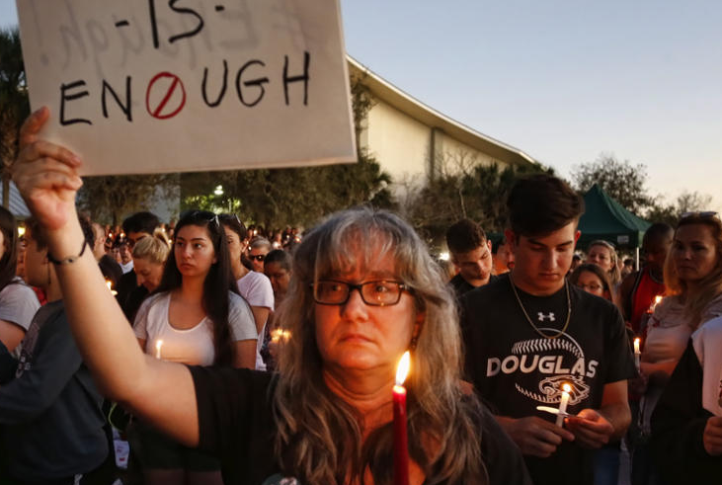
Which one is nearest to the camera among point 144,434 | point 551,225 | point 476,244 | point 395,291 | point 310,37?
point 310,37

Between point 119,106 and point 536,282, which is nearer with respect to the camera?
point 119,106

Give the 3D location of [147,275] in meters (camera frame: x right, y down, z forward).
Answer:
(-1.89, 0.29, 6.23)

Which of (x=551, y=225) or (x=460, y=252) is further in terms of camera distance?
(x=460, y=252)

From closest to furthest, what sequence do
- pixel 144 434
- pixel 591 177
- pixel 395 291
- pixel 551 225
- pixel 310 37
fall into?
1. pixel 310 37
2. pixel 395 291
3. pixel 551 225
4. pixel 144 434
5. pixel 591 177

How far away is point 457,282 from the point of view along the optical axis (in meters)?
5.04

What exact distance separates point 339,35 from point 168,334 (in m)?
2.74

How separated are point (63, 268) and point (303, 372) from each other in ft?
2.16

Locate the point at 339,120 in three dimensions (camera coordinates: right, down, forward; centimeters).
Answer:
(-5, -25, 146)

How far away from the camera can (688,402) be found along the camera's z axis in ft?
8.71

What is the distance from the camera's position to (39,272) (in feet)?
11.1

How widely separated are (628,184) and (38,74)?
165 ft

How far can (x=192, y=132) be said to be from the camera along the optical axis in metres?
1.54

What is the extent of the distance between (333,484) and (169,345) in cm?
238

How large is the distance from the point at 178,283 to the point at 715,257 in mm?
3139

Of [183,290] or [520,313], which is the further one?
[183,290]

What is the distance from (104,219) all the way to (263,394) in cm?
3437

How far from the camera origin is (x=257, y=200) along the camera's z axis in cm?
3371

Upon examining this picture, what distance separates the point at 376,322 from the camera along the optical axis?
175cm

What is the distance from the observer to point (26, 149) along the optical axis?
151 cm

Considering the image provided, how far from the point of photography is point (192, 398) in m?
1.66

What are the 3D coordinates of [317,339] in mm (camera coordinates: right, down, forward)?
(-111, 244, 1802)

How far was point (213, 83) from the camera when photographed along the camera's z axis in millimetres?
1529
